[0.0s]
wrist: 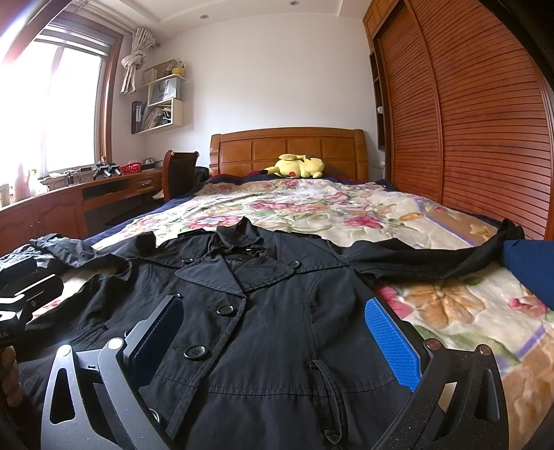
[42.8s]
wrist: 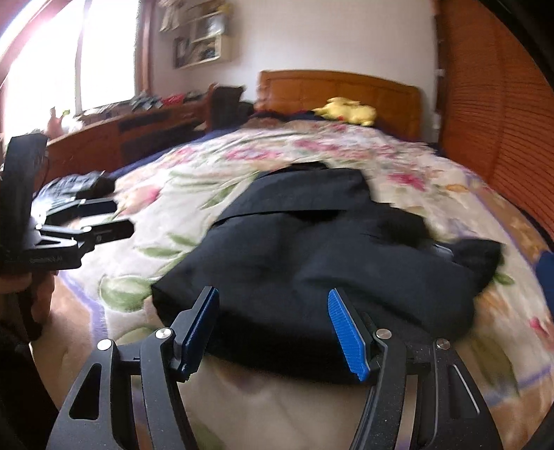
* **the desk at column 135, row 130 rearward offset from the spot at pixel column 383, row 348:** 1019 mm
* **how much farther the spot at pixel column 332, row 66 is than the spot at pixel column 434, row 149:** 296 mm
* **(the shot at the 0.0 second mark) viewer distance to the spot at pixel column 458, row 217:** 489 mm
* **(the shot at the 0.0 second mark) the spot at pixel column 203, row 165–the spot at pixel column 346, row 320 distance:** 2010 mm
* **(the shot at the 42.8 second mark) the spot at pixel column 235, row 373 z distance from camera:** 154 mm
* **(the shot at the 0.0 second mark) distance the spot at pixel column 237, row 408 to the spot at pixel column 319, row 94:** 2117 mm
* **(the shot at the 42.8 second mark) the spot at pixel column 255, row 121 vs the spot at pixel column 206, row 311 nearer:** the spot at pixel column 206, row 311
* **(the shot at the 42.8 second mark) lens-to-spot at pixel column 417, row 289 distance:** 126 mm
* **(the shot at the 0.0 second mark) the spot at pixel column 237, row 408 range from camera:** 110 mm
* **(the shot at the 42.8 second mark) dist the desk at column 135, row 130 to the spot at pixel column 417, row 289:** 1528 mm
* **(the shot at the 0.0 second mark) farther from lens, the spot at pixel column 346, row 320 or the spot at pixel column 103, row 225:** the spot at pixel column 103, row 225
